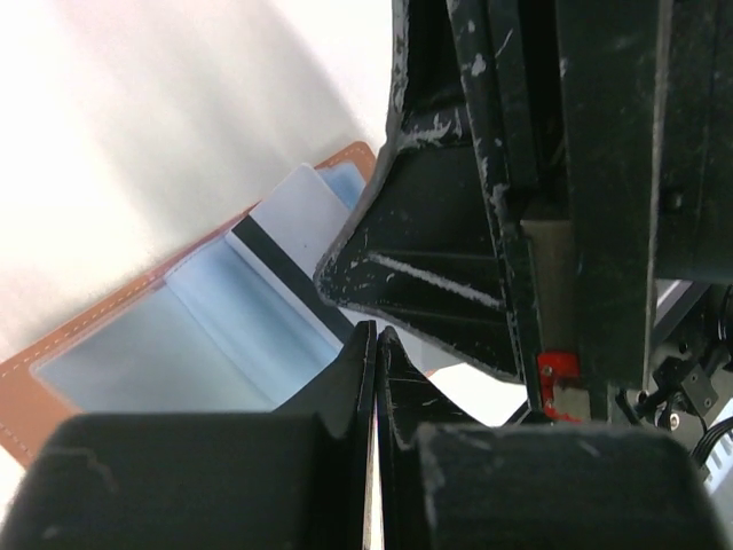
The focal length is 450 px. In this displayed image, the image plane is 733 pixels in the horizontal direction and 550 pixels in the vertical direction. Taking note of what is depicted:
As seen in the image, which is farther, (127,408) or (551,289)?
(127,408)

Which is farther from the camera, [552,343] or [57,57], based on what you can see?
[57,57]

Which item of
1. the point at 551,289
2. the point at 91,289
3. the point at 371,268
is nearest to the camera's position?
the point at 551,289

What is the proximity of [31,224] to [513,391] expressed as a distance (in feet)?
0.701

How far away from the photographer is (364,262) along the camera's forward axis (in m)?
0.131

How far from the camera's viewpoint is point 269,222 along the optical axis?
15.7cm

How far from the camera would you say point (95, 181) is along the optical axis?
0.496 ft

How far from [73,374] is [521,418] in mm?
198

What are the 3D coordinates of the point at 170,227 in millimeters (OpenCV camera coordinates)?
(-73, -17, 161)

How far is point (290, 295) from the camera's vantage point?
0.172m

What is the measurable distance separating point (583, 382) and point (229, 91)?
152mm

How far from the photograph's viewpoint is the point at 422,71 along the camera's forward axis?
0.259 ft

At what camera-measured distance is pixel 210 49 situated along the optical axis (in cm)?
16.2

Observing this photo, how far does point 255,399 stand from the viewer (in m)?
0.173

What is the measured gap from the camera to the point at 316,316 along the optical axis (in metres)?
0.176

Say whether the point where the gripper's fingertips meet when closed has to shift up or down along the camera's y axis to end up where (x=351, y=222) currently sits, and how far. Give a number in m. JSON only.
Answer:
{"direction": "up", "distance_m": 0.034}

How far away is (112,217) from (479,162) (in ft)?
0.440

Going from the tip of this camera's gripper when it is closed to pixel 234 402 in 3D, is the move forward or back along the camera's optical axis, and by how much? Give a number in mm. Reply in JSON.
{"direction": "forward", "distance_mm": 21}

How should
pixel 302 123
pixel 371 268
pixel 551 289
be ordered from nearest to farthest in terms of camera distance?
pixel 551 289
pixel 371 268
pixel 302 123

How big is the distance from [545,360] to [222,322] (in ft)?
0.388

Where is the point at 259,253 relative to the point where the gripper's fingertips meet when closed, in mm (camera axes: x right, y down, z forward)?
(-42, -27, 15)

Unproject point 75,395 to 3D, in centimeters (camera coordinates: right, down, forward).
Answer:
(-10.1, 4.1, 15.0)

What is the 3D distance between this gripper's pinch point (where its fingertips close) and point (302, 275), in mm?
37

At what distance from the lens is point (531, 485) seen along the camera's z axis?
0.030 metres

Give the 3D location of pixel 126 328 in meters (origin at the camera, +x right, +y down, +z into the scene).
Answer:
(-0.086, 0.018, 0.156)

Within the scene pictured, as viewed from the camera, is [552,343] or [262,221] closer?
[552,343]

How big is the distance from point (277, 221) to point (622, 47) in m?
0.123
